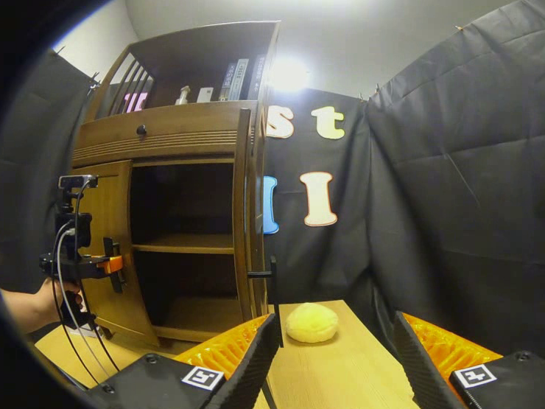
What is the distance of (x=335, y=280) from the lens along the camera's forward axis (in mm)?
1179

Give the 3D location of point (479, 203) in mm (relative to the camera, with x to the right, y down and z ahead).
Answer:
(531, -11, 444)

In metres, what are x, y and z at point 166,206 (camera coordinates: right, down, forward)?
(-0.396, 0.004, 0.811)

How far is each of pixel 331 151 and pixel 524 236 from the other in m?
1.070

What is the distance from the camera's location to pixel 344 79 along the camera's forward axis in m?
1.373

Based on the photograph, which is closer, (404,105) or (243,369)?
(243,369)

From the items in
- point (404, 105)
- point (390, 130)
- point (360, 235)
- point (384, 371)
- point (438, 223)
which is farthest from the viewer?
point (360, 235)

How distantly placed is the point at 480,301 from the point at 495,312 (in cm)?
6.5

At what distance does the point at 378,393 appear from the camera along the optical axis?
334mm

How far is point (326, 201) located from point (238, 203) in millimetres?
1009

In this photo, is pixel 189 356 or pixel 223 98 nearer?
pixel 189 356

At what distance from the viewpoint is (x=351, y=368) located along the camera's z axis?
0.462 meters

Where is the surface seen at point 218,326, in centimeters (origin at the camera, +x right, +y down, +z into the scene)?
(-17.4, 37.5, 57.2)

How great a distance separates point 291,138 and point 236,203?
3.573 feet

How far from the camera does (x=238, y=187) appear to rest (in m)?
0.240

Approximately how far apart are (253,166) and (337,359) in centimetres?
62.7

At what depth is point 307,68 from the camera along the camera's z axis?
1374mm

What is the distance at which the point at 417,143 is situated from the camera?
0.754 metres

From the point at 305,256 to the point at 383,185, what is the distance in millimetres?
568

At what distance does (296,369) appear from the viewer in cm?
49.8

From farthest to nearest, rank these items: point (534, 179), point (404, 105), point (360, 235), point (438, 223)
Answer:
1. point (360, 235)
2. point (404, 105)
3. point (438, 223)
4. point (534, 179)

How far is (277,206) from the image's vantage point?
1.186 m

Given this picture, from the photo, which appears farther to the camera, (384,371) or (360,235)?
(360,235)
